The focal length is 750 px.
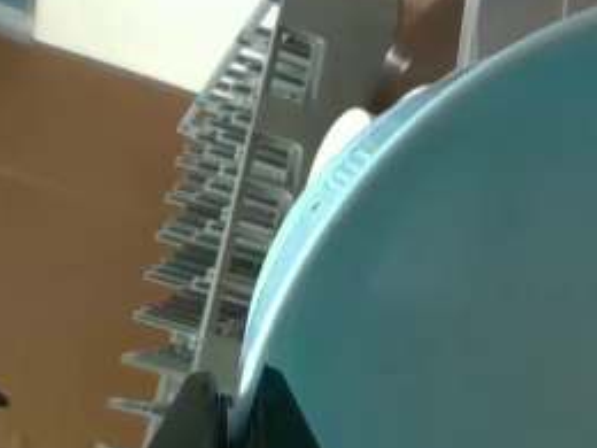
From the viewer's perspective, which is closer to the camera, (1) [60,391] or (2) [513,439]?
(2) [513,439]

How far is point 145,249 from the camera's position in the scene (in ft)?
3.81

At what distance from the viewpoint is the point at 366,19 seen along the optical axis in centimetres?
61.9

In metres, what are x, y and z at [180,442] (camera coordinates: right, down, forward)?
(-0.012, 0.022, 0.078)

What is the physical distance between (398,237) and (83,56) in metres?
1.15

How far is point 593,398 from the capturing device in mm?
136

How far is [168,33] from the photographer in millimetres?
1056

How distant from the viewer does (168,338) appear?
1.15 meters

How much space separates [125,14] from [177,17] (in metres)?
0.08

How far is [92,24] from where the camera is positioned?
1.07 metres

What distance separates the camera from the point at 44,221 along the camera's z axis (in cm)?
111.3

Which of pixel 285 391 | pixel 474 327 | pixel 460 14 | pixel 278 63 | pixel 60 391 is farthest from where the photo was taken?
pixel 60 391

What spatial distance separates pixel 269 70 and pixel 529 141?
18.84 inches

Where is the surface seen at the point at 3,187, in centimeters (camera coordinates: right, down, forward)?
(-45.1, -5.5, 109.8)

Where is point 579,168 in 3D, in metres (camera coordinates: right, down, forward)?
(0.044, -0.009, 0.122)

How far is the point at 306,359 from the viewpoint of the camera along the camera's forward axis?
0.12m

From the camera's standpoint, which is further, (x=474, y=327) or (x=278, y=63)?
(x=278, y=63)

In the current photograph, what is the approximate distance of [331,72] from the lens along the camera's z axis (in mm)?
592

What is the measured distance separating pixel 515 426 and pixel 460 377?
0.047 ft

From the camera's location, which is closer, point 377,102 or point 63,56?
point 377,102

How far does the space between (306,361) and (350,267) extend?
0.02 metres

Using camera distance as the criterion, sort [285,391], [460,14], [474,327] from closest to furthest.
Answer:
1. [285,391]
2. [474,327]
3. [460,14]
